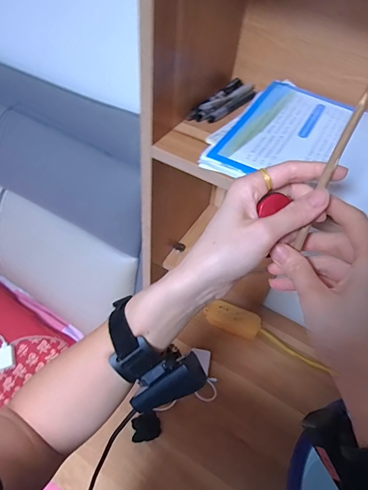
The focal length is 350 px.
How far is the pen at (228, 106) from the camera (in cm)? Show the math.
Edge pixels: (207, 121), (255, 91)
Actual size parallel to the image plane ≈ 7.8 cm
Apparent size = sqrt((255 - 207)^2 + (121 - 91)^2) = 57 px
Distance = focal length * actual size / apparent size = 350 * 7.8 / 57 = 47.9 cm
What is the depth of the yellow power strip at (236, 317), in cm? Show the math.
Edge pixels: (204, 308), (259, 331)
Actual size parallel to the image plane ≈ 14.2 cm
Apparent size = sqrt((259 - 204)^2 + (331 - 308)^2) = 60 px
Distance = focal length * actual size / apparent size = 350 * 14.2 / 60 = 82.8 cm
